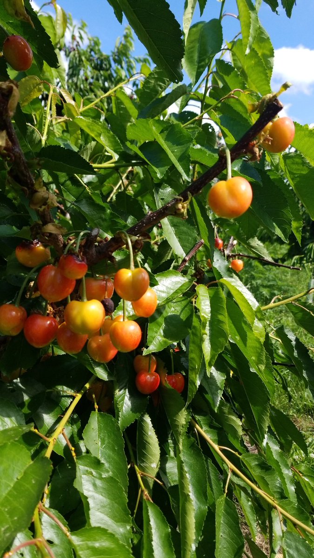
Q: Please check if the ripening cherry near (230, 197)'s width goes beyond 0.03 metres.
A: No
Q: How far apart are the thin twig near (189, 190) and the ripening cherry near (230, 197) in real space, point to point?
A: 0.026 metres
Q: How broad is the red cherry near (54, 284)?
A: Maybe 0.018 metres.
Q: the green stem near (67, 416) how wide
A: I'd put it at 0.003 metres.
